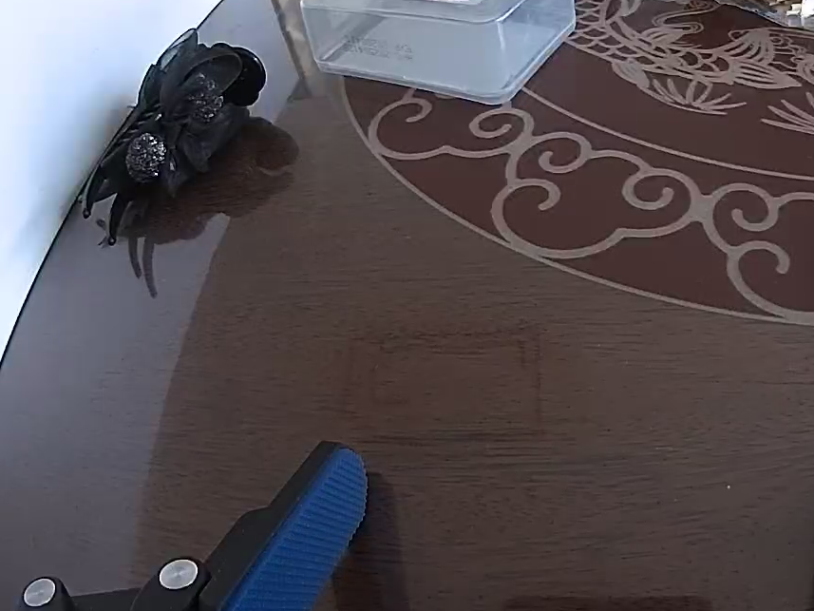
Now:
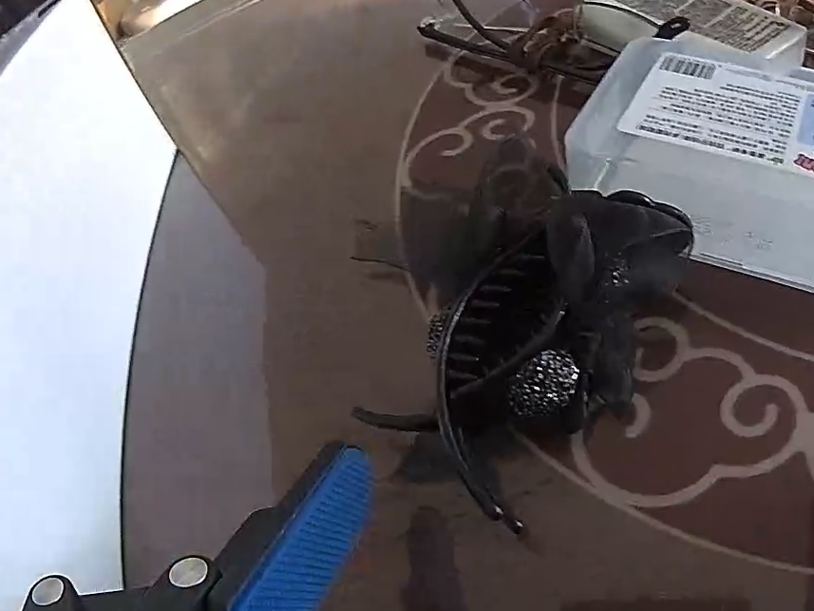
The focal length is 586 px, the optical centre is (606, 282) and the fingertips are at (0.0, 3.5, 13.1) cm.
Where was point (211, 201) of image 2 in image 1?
[278, 33]
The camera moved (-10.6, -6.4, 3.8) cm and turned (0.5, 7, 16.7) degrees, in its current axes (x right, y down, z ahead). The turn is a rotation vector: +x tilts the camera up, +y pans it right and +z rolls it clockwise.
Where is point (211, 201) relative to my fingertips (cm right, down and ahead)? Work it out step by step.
Same point in image 1: (278, 33)
Lens distortion: too large to triangulate
Depth ≈ 19.9 cm
Right of the camera ≈ -16.2 cm
Down from the camera ≈ -3.3 cm
Offset = (right, down, depth) - fingertips = (-16.2, -3.3, 19.9) - (0.0, 3.5, 13.1) = (-16.2, -6.8, 6.8) cm
Is that point where the fingertips would close? no
